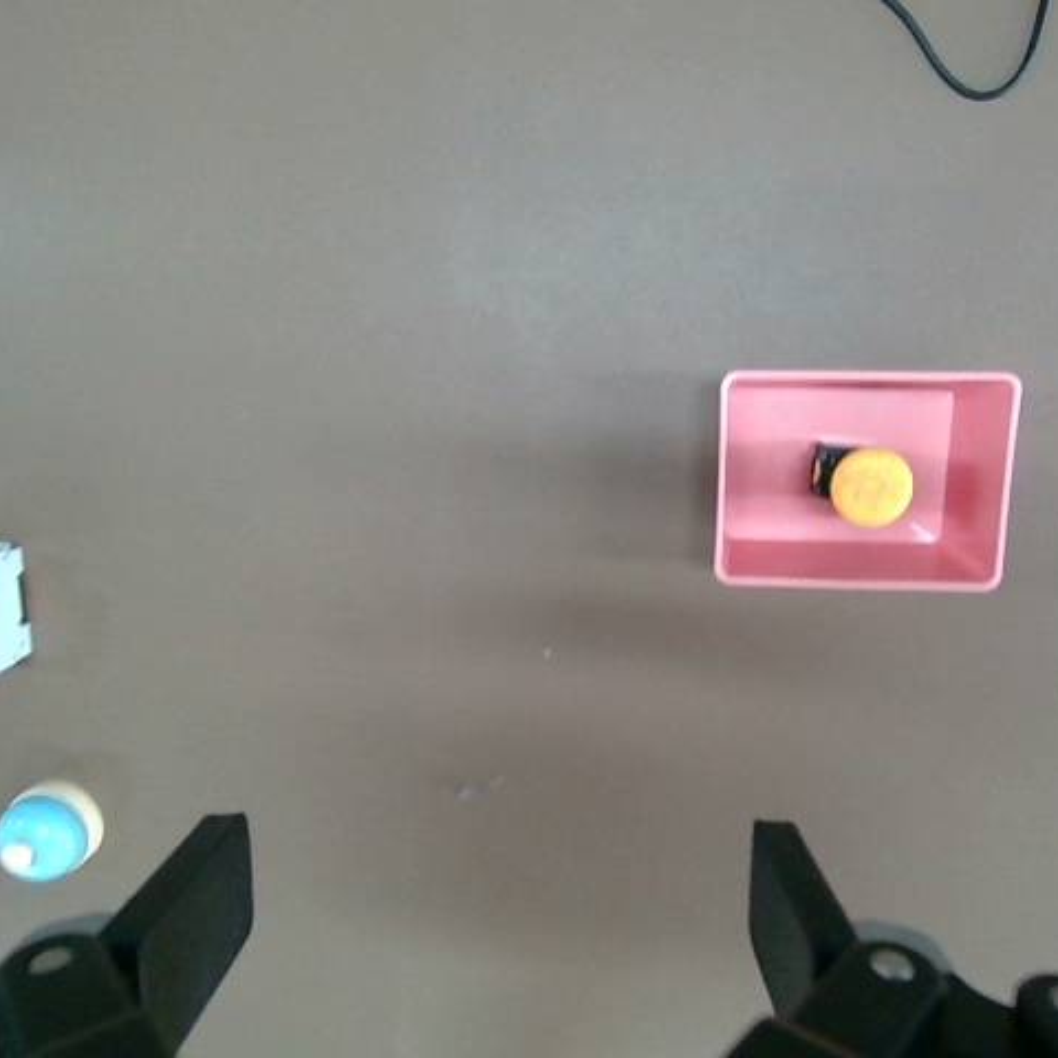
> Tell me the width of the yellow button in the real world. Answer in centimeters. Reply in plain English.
Around 3.9 centimetres across.
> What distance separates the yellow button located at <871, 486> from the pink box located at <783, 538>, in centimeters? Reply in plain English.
~10.2 centimetres
